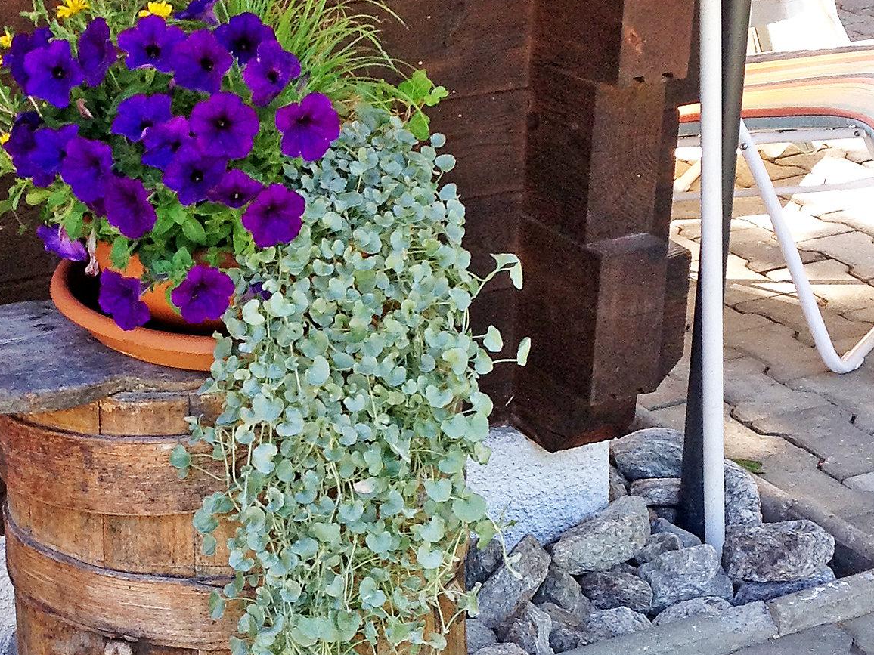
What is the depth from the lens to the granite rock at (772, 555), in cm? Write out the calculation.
Opposite edges: (722, 557), (835, 546)
Real size parallel to the image plane ≈ 23.3 cm
Size in pixels = sqrt((835 - 722)^2 + (557 - 546)^2) = 114 px
Focal length ≈ 1630 px
Depth = focal length * real size / size in pixels = 1630 * 23.3 / 114 = 333.1 cm
